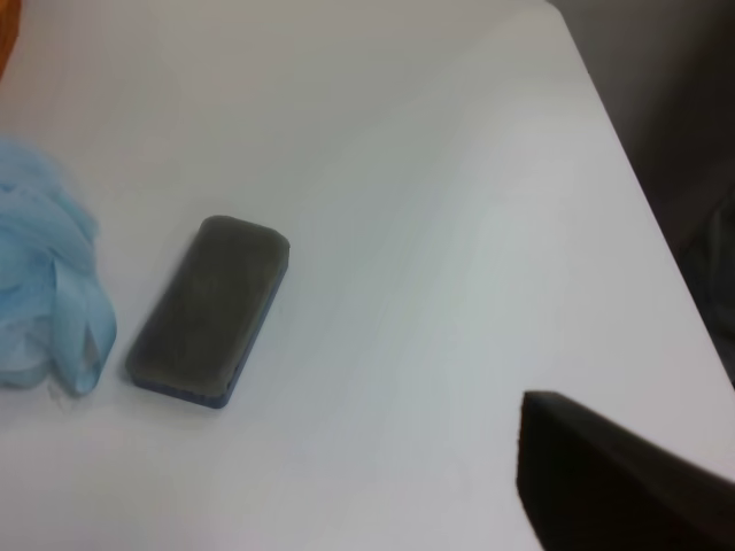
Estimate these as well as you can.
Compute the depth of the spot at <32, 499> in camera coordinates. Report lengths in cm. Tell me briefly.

24.5 cm from the camera.

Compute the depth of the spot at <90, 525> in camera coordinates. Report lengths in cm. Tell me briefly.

24.4 cm from the camera.

